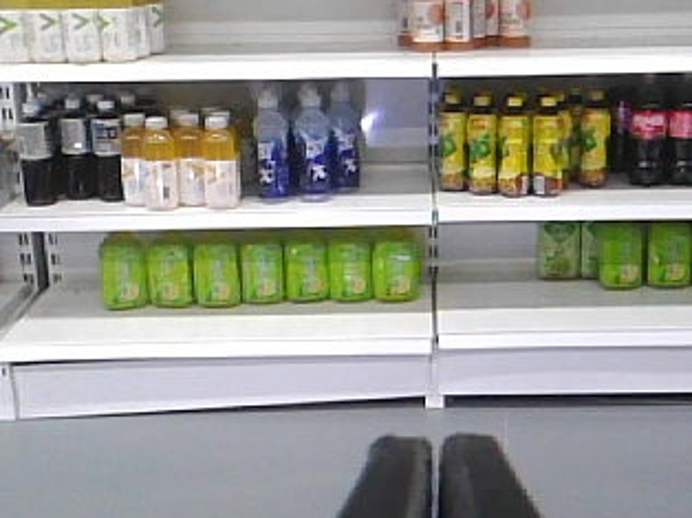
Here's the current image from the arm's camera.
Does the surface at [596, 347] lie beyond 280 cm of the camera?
no

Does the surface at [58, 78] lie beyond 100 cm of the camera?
yes

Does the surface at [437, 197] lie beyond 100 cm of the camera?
yes

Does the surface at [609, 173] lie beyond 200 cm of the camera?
yes

